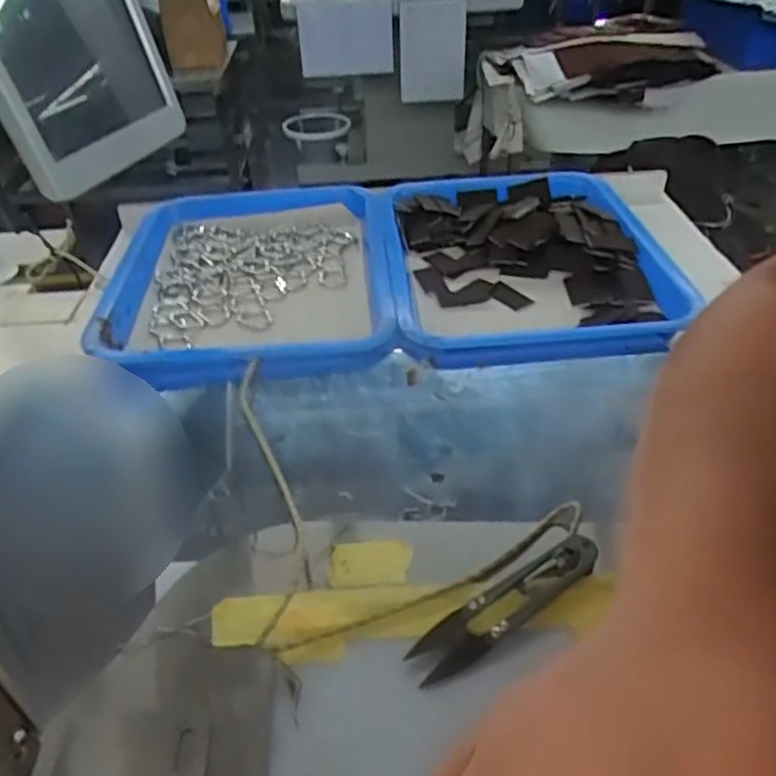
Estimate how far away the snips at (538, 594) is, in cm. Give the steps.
Edge pixels: (420, 684), (597, 558)
Actual span ≈ 9.9 cm
Span in the image = √((597 - 420)² + (684 - 558)²) = 217 px
Focal length ≈ 670 px
Depth = focal length × actual span / span in the image = 670 × 9.9 / 217 = 30.6 cm
